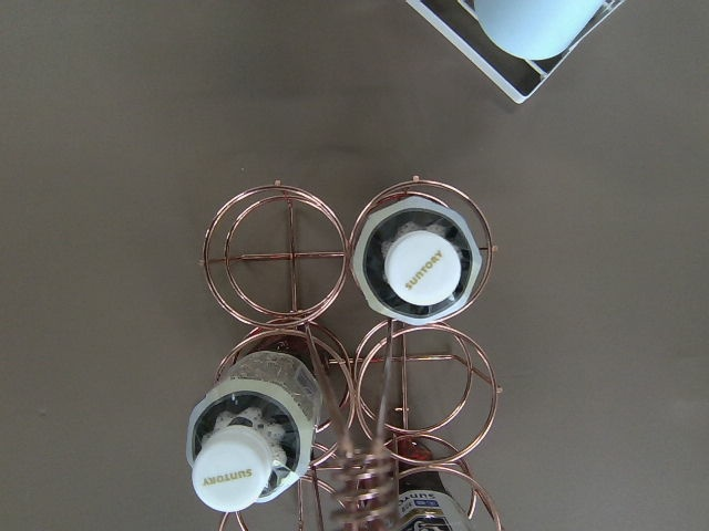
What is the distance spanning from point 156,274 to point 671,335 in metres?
0.438

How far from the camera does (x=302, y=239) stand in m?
0.427

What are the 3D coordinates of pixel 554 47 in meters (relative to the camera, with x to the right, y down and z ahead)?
(0.132, -0.147, 0.340)

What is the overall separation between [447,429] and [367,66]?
1.020 ft

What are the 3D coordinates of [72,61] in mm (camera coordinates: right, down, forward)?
(-228, -168, 414)

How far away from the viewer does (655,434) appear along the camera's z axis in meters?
0.444

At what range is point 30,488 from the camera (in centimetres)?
42.1

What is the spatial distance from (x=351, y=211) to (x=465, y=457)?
229 millimetres

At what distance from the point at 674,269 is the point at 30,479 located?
56.7 cm

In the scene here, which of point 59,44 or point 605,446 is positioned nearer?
point 59,44

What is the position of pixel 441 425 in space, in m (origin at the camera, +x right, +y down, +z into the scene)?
(0.071, 0.129, 0.423)

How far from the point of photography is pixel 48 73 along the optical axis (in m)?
0.414

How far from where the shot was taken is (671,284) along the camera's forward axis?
1.447 feet

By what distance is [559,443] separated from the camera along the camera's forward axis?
440 mm

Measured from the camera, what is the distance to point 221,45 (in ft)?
1.377

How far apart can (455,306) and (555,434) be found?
266 mm

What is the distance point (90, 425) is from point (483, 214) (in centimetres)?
36.9

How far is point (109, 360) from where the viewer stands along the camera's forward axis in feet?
1.382

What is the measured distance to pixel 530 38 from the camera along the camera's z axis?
0.333 meters
